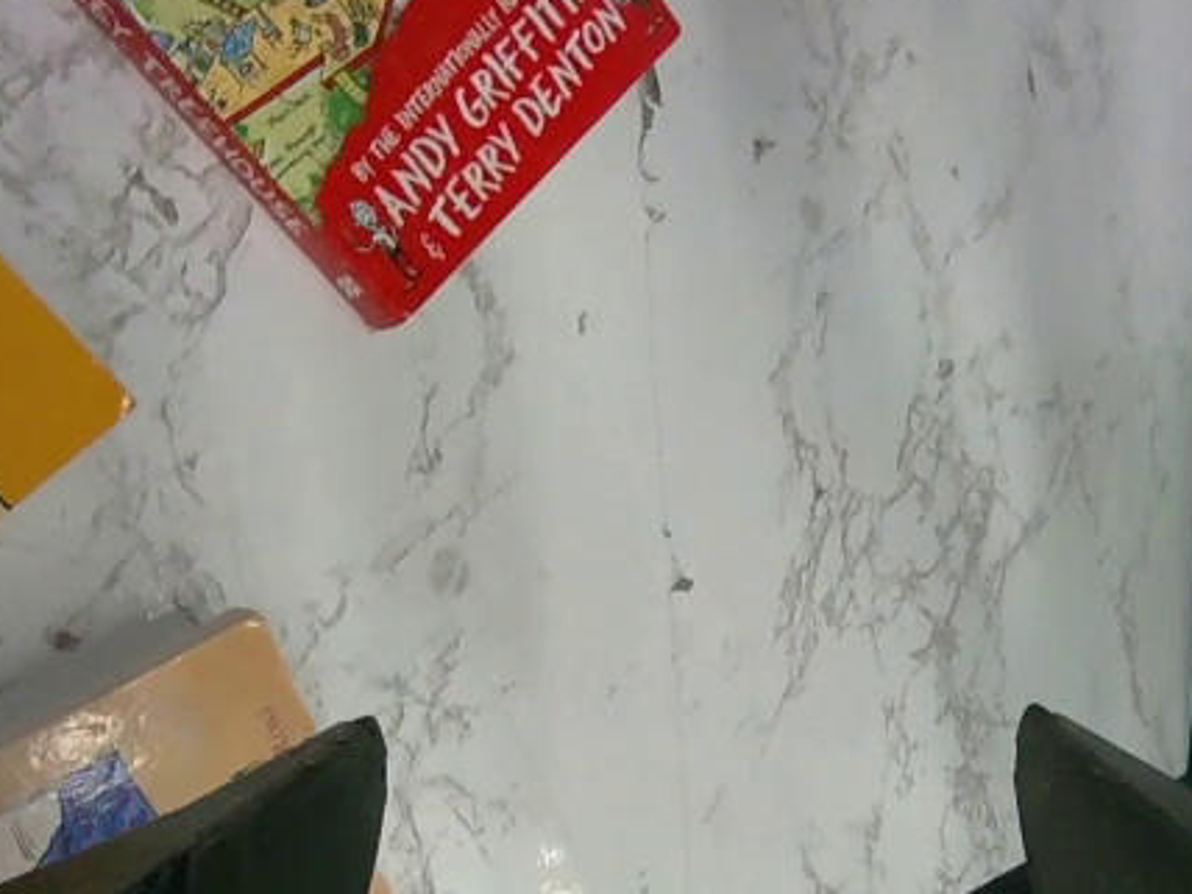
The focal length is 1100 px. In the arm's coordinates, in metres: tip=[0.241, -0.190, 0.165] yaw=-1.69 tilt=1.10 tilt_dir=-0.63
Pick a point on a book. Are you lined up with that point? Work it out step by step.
Book: pixel (394, 87)
Going straight down, the gripper lands at: (294, 696)
Gap right in the image ≈ 0.022 m
Gap up in the image ≈ 0.145 m
Image right, in the arm's axes = (cos(yaw), sin(yaw)) = (cos(-1.69), sin(-1.69)) = (-0.119, -0.993)
Image up, in the arm's axes = (-sin(yaw), cos(yaw)) = (0.993, -0.119)
Move = gap right · image right + gap up · image up = 0.022 · (-0.119, -0.993) + 0.145 · (0.993, -0.119) = (0.141, -0.039) m
Goal = tip + move = (0.241, -0.190) + (0.141, -0.039) = (0.382, -0.229) m
Length of the move = √(0.141² + (-0.039)²) = 0.146 m
Lined up (within 0.02 m)? 0.146 ≥ 0.02, so no
